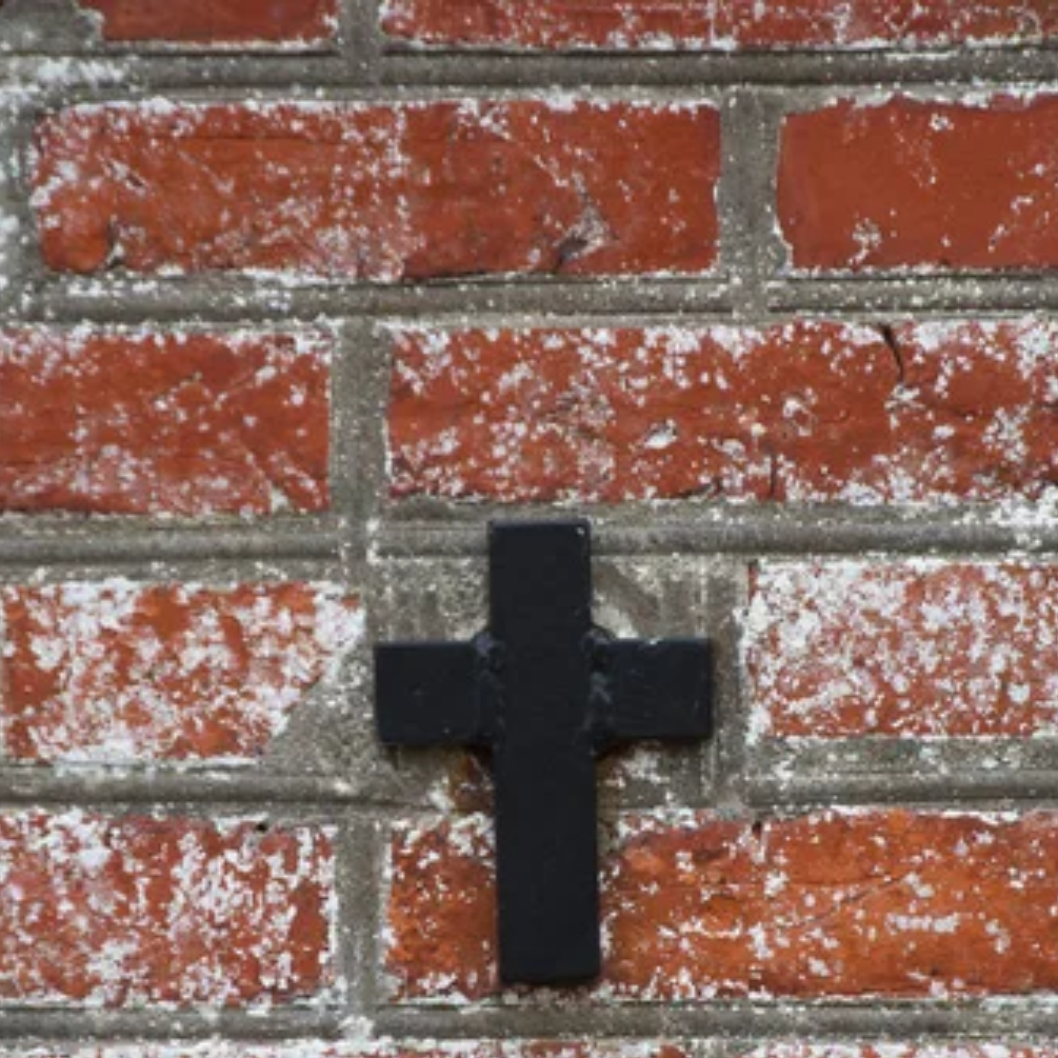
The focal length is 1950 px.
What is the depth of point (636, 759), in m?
0.58
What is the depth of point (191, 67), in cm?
57.3
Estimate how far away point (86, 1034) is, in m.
0.58
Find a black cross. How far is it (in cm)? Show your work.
Pixel: (544, 731)
Edge pixels: (538, 522), (551, 980)
Apparent size = √((551 - 538)² + (980 - 522)²) = 458 px
True size ≈ 13.3 cm
Distance = focal length × true size / apparent size = 1950 × 13.3 / 458 = 56.6 cm
